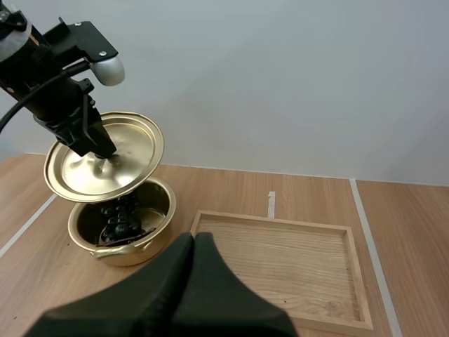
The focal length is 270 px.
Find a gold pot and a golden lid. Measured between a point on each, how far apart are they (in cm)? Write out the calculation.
Gold pot: at (156, 196), depth ≈ 48.8 cm
Golden lid: at (88, 178), depth ≈ 37.9 cm
Gap across the image ≈ 7.7 cm
Depth gap = 48.8 - 37.9 = 10.9 cm
Total distance = √(gap across the image² + depth gap²) = √(7.7² + 10.9²) = 13.3 cm
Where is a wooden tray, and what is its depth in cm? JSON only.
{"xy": [298, 265], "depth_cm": 41.4}
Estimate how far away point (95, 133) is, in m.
0.327
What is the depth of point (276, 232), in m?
0.462
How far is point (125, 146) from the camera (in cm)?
41.8
